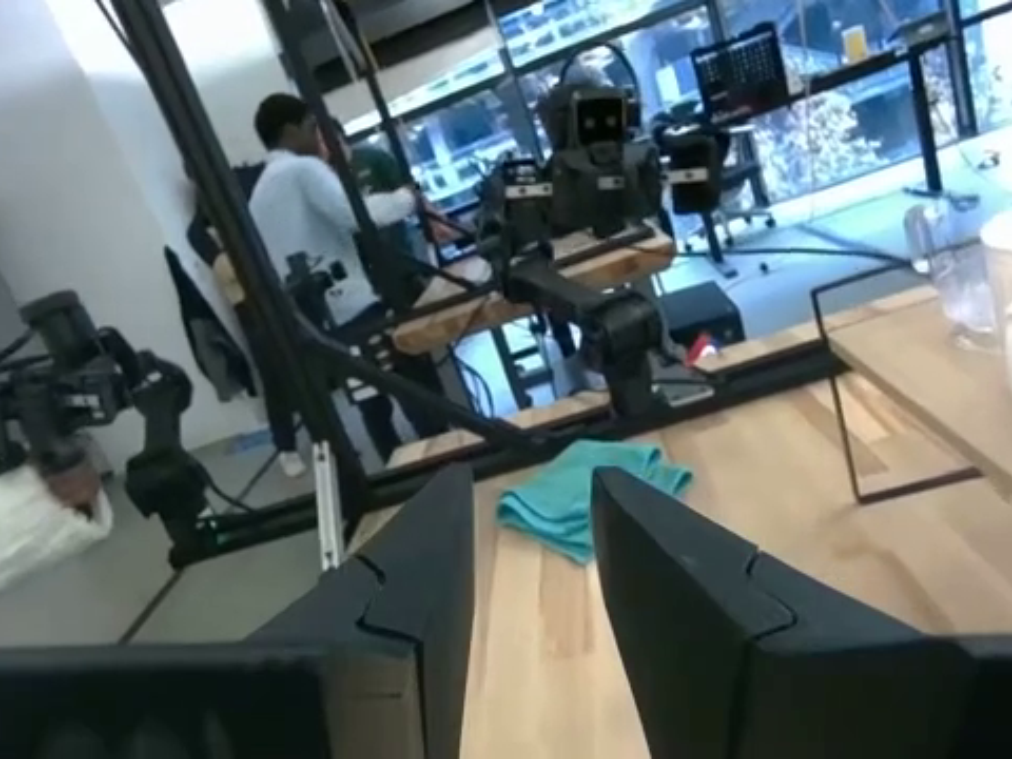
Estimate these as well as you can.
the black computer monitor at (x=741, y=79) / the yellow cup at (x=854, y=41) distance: 28.8in.
